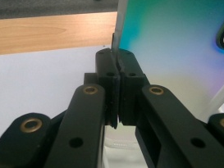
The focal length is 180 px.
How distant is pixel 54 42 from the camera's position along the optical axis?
0.29 meters

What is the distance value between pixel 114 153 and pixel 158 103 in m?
0.15

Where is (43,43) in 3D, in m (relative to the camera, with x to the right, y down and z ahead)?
(-0.114, -0.067, 0.287)

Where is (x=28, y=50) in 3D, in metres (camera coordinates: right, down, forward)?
(-0.135, -0.054, 0.277)

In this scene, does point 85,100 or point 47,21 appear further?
point 47,21

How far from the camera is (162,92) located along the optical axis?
7.8 centimetres

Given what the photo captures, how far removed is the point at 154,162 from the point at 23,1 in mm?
1441

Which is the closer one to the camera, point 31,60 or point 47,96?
point 47,96

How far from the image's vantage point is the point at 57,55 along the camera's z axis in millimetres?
255

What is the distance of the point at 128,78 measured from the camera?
0.08 m

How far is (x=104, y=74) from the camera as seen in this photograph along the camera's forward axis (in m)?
0.09

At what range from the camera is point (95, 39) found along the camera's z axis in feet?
1.01

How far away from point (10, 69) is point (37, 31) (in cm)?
9.9

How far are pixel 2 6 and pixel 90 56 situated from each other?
1241 mm

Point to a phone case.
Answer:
(176, 43)

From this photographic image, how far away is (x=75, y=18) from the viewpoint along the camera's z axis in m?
0.33

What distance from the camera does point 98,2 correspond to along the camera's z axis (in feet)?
4.34

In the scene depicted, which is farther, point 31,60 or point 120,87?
point 31,60
